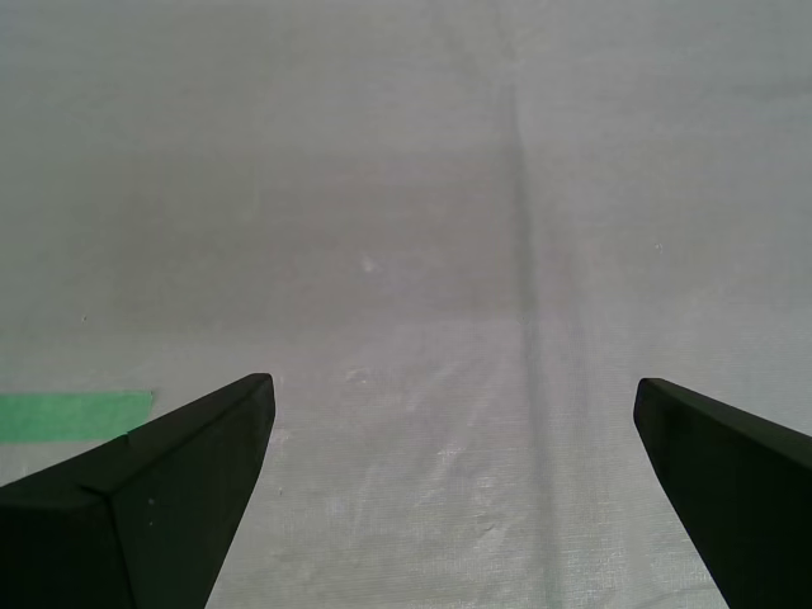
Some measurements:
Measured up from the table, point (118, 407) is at 0.000 metres.
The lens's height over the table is 0.211 metres.
